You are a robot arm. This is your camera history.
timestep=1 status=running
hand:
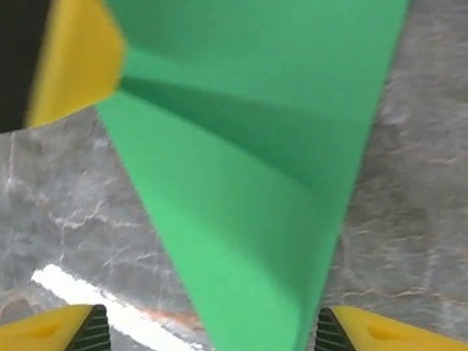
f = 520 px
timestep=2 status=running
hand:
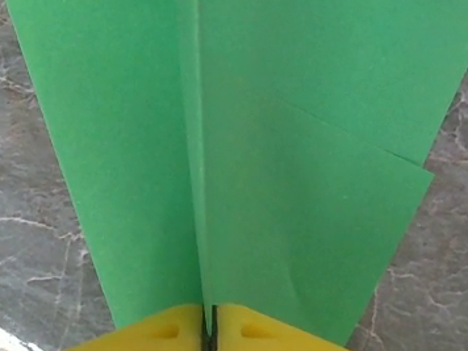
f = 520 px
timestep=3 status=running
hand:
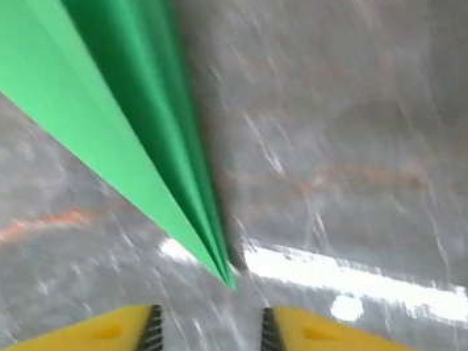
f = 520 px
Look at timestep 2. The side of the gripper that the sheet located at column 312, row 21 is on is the right.
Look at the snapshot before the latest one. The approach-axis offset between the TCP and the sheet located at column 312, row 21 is 0.032 m.
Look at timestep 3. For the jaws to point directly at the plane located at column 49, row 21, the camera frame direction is up.
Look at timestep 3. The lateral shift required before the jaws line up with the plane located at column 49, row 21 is 0.054 m left.
